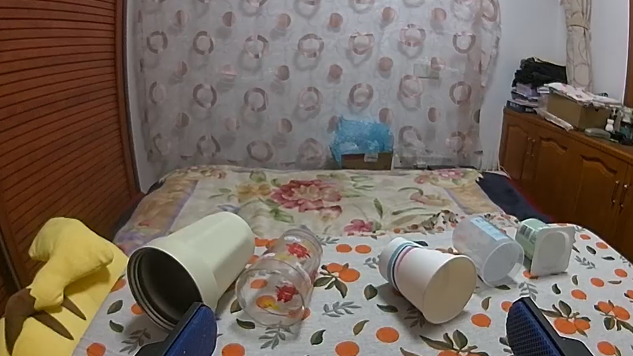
Q1. Would you be wrong to say the cream tumbler is in neither the centre nor the right of the picture?
A1. No

Q2. Does the cream tumbler miss out on being the less distant of it and the white-green square cup seen at <546, 246> from the lens?
A2. No

Q3. If the white-green square cup seen at <546, 246> gets picked up only if it is not closer to the camera than the cream tumbler, does the white-green square cup seen at <546, 246> get picked up?
A3. Yes

Q4. If this photo were rotated 90 degrees counterclockwise, would the white paper cup seen at <431, 284> be above or below the white-green square cup seen at <546, 246>?
A4. Below

